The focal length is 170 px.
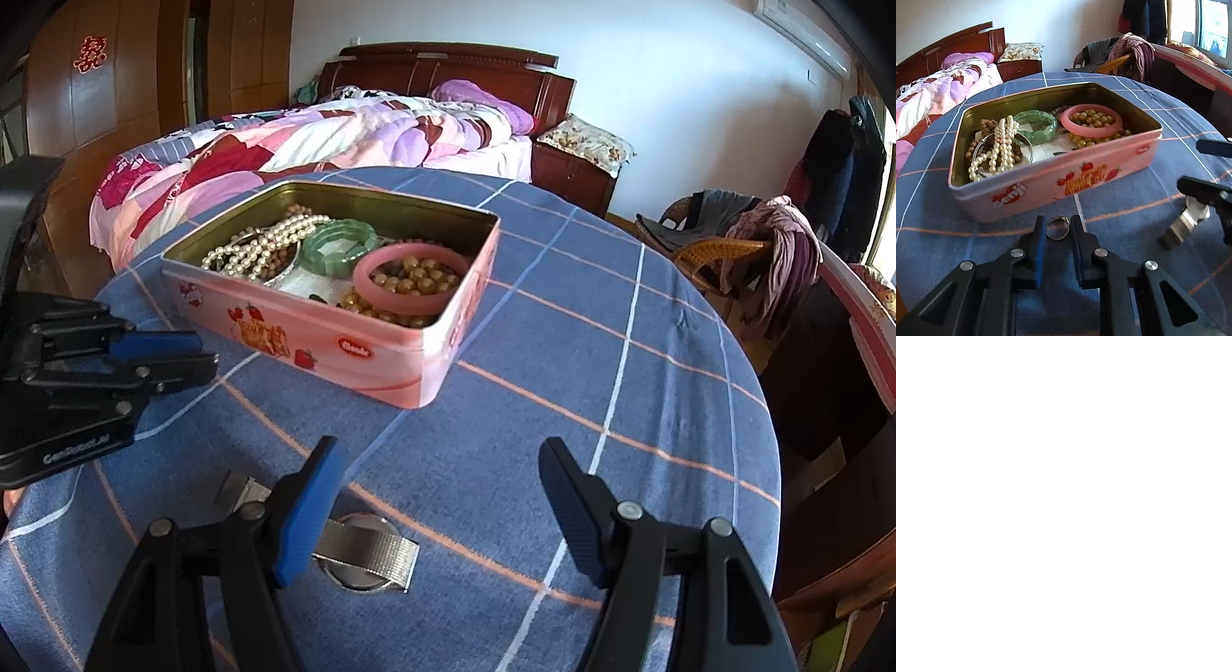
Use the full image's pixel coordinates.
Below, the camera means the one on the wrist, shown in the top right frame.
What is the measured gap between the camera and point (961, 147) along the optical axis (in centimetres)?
14.3

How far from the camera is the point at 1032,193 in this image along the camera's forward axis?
0.396 feet

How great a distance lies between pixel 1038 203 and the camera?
0.433ft

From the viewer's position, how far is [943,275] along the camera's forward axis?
0.080m

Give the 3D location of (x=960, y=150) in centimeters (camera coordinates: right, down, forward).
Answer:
(-9.9, -1.8, 13.8)

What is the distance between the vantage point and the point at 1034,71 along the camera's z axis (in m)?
1.734

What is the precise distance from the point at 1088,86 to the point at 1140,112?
0.101 m

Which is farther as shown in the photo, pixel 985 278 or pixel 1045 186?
pixel 1045 186

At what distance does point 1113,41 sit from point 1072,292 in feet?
5.206

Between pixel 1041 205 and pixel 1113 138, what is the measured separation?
11.3 centimetres

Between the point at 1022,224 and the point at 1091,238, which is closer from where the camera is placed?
the point at 1091,238

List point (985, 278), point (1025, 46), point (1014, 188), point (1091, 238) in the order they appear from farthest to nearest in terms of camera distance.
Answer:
1. point (1025, 46)
2. point (1014, 188)
3. point (1091, 238)
4. point (985, 278)

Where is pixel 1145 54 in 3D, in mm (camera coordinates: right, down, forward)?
(559, -774, 834)

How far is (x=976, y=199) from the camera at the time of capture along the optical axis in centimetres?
10.2

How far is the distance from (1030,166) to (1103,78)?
37.6 centimetres

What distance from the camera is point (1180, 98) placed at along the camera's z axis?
1.131 meters

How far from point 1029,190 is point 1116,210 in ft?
0.240

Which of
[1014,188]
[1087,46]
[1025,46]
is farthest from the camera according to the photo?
[1025,46]

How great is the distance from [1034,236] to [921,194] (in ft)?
0.489

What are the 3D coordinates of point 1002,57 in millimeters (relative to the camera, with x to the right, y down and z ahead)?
(-700, -1309, 1549)

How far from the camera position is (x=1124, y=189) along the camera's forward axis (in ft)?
0.485

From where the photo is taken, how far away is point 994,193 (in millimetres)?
105

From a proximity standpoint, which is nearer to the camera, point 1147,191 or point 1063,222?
point 1063,222
